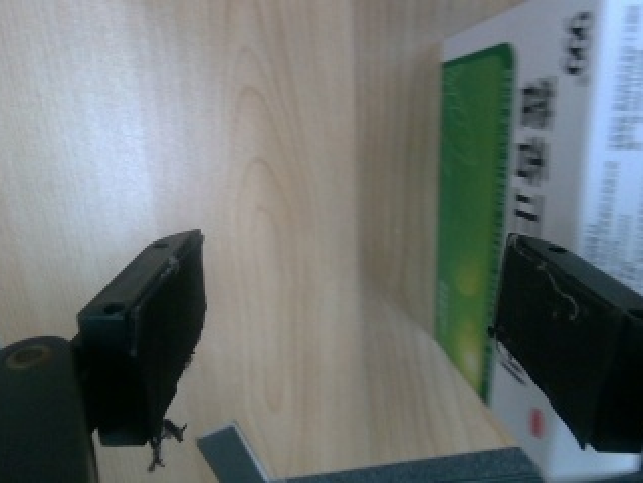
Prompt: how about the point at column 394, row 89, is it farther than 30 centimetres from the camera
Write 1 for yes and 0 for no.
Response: 0

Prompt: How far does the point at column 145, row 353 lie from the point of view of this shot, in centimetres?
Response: 6.9 centimetres

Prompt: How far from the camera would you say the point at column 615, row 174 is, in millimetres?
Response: 112 millimetres

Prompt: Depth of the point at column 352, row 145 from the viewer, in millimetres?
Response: 193 millimetres

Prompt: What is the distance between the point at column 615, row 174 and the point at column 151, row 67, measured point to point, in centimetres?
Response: 16.4 centimetres

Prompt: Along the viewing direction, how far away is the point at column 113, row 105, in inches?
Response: 6.9 inches

